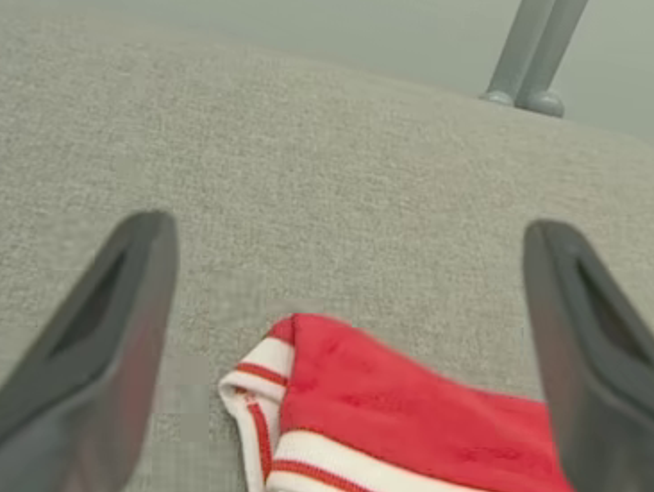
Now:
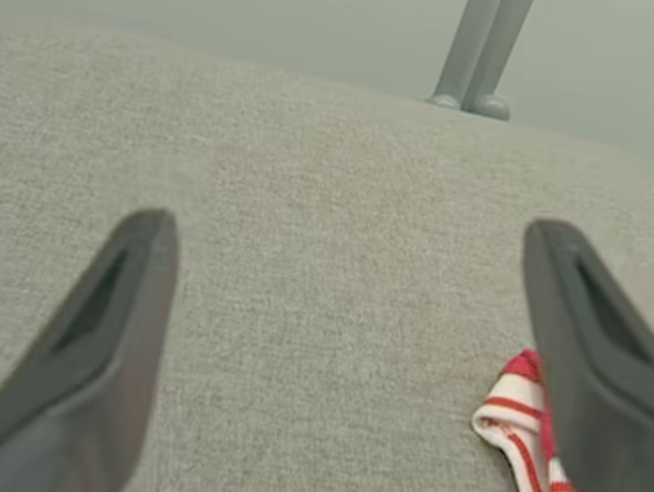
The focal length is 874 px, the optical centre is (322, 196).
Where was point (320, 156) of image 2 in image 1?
[387, 158]
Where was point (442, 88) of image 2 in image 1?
[496, 84]
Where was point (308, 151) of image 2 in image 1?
[374, 152]
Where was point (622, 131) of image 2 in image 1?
out of view
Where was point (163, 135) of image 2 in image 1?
[228, 135]
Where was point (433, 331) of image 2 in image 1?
[510, 343]
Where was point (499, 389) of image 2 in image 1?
hidden
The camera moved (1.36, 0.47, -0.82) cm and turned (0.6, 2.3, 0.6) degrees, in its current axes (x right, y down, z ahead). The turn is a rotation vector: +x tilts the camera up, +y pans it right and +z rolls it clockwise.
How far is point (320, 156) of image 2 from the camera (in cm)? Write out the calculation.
Match in image 1: (387, 158)
Lens distortion: small
Without the rotation = (387, 158) rotated by (-0.6, -2.3, -0.6) degrees = (351, 167)
Shift in x = 351 - 320 = 31 px
Pixels from centre = 351 - 322 = 29 px
Depth = (focal length * move right - pixels from centre * move ahead) / shift = (874 * 1.36 - 29 * (-0.82)) / 31 = (1188.64 - (-23.78)) / 31 = 1212.42 / 31 = 39.1 cm
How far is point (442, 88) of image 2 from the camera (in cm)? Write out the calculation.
Match in image 1: (496, 84)
Lens distortion: small
Without the rotation = (496, 84) rotated by (-0.6, -2.3, -0.6) degrees = (458, 92)
Shift in x = 458 - 442 = 16 px
Pixels from centre = 458 - 322 = 136 px
Depth = (focal length * move right - pixels from centre * move ahead) / shift = (874 * 1.36 - 136 * (-0.82)) / 16 = (1188.64 - (-111.52)) / 16 = 1300.16 / 16 = 81.3 cm
